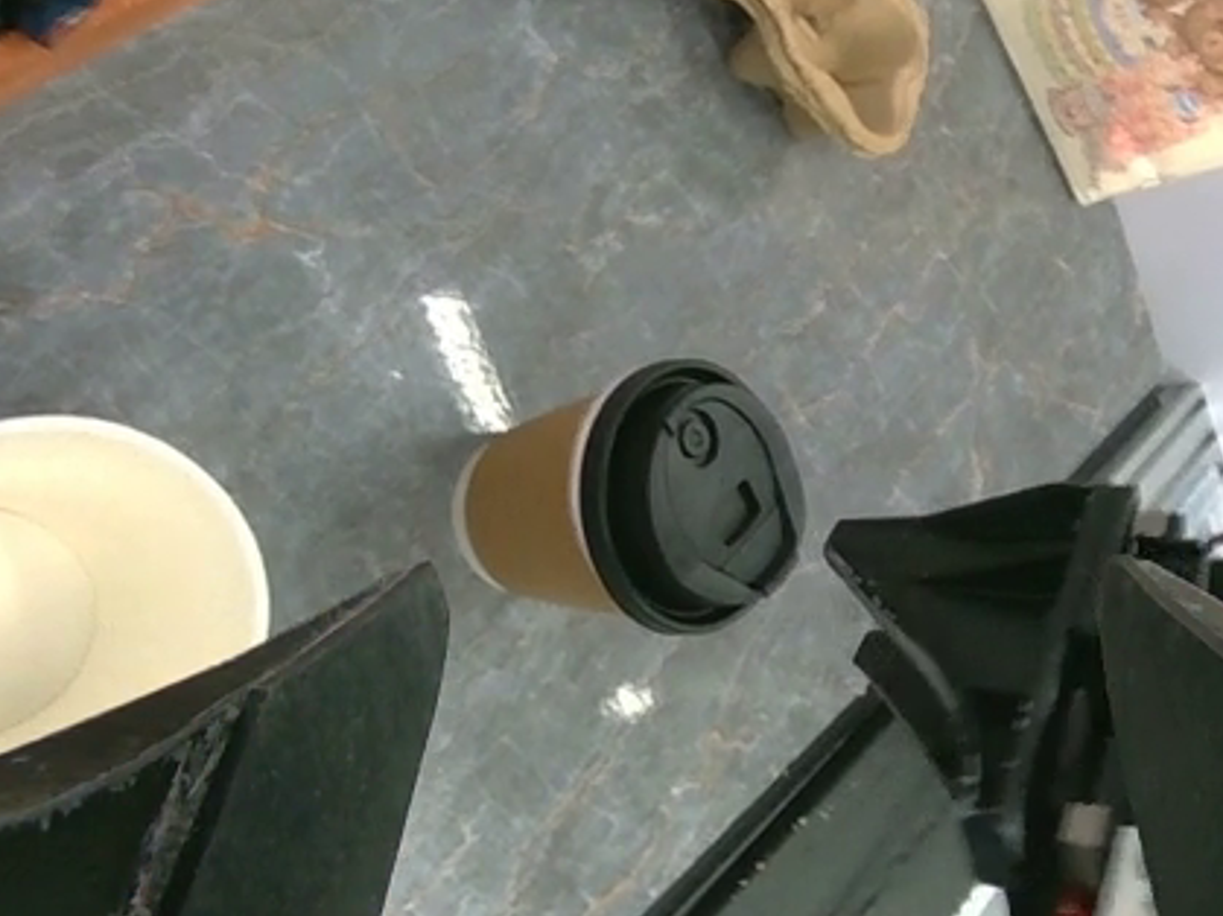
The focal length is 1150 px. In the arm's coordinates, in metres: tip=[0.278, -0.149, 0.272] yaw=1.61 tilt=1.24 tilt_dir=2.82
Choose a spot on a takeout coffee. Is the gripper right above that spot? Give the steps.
Takeout coffee: at (684, 500)
Going straight down, the gripper lands at: (130, 636)
Gap right in the image ≈ 0.120 m
Gap up in the image ≈ 0.041 m
Image right, in the arm's axes = (cos(yaw), sin(yaw)) = (cos(1.61), sin(1.61)) = (-0.039, 0.999)
Image up, in the arm's axes = (-sin(yaw), cos(yaw)) = (-0.999, -0.039)
Move = gap right × image right + gap up × image up = 0.120 × (-0.039, 0.999) + 0.041 × (-0.999, -0.039) = (-0.046, 0.118) m
Goal = tip + move = (0.278, -0.149) + (-0.046, 0.118) = (0.232, -0.031) m
Length of the move = √((-0.046)² + 0.118²) = 0.127 m
Lined up (within 0.02 m)? 0.127 ≥ 0.02, so no
